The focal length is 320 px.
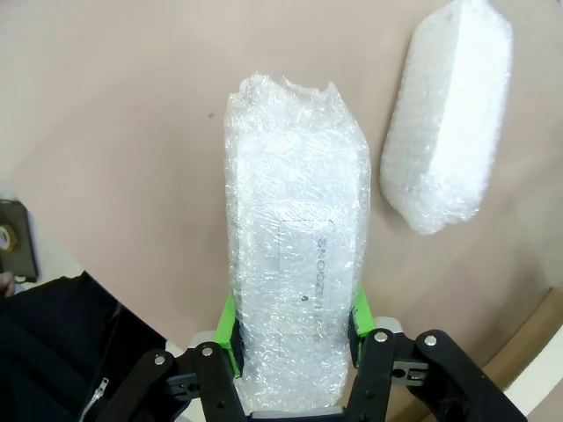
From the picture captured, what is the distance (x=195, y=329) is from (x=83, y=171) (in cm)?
17.1

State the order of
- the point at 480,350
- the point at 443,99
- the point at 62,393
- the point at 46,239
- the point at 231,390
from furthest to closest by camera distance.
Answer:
1. the point at 46,239
2. the point at 480,350
3. the point at 62,393
4. the point at 443,99
5. the point at 231,390

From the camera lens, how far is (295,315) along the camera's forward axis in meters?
0.12

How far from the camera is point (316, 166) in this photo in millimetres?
108

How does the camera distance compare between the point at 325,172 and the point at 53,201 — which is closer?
the point at 325,172

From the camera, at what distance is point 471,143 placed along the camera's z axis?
6.66 inches

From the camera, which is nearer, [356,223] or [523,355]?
[356,223]

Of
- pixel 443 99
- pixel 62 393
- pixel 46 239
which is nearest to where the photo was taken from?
pixel 443 99

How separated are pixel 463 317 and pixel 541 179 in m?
0.18

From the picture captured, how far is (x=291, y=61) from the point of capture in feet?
0.73

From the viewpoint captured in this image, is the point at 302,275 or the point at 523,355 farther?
the point at 523,355

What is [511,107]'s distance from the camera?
0.24 meters

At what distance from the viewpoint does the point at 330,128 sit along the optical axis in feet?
0.36

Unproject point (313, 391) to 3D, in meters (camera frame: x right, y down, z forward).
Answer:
(0.016, 0.083, 0.133)

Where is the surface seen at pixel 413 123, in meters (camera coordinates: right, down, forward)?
(0.090, -0.061, 0.196)

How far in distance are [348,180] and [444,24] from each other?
0.16 meters

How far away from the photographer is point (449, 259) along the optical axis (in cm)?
27.7

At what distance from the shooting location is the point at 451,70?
16.1cm

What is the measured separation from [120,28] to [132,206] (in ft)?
0.49

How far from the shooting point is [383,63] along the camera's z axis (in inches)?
8.95

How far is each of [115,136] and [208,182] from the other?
85 mm

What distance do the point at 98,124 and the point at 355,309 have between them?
0.23 metres

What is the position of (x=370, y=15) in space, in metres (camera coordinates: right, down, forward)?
(0.073, -0.162, 0.216)
